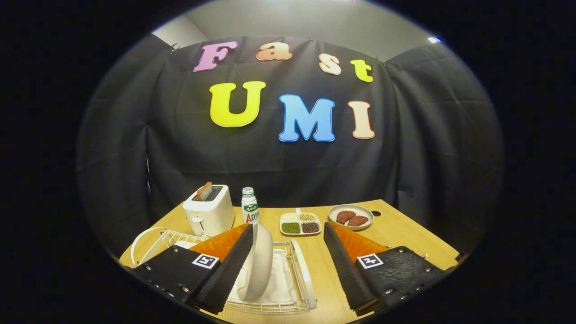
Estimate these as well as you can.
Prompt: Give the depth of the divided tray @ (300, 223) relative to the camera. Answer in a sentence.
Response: In this image, the depth of the divided tray @ (300, 223) is roughly 19.8 inches.

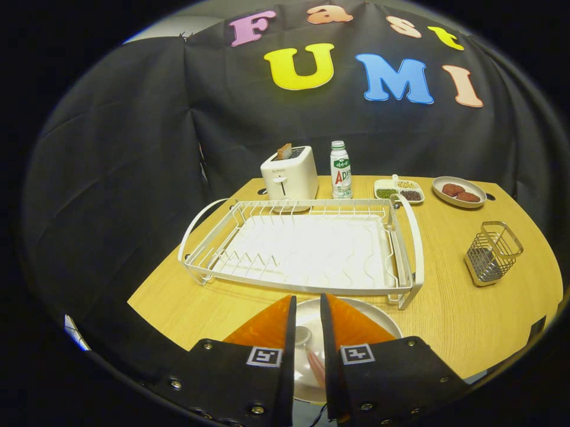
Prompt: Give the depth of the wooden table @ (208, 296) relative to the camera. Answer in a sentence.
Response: In this image, the depth of the wooden table @ (208, 296) is roughly 12.2 inches.

